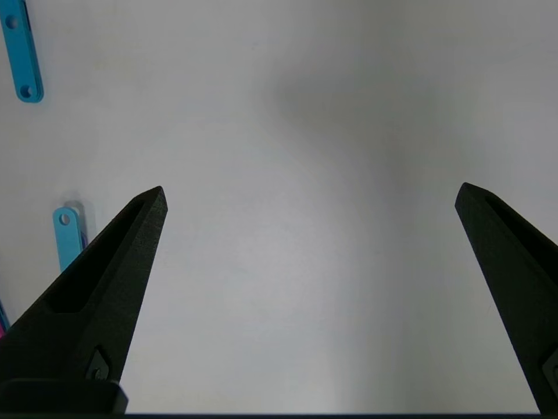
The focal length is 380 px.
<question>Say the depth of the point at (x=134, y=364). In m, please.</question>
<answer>about 0.331 meters</answer>
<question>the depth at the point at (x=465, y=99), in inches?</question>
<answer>about 10.5 inches</answer>
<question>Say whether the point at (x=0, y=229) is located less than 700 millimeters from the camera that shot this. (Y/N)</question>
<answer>Y</answer>
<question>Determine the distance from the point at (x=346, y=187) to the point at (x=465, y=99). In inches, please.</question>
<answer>about 4.1 inches</answer>
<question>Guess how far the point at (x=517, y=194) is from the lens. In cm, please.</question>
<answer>about 27.1 centimeters</answer>
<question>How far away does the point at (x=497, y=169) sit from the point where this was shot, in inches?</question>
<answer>about 10.6 inches</answer>
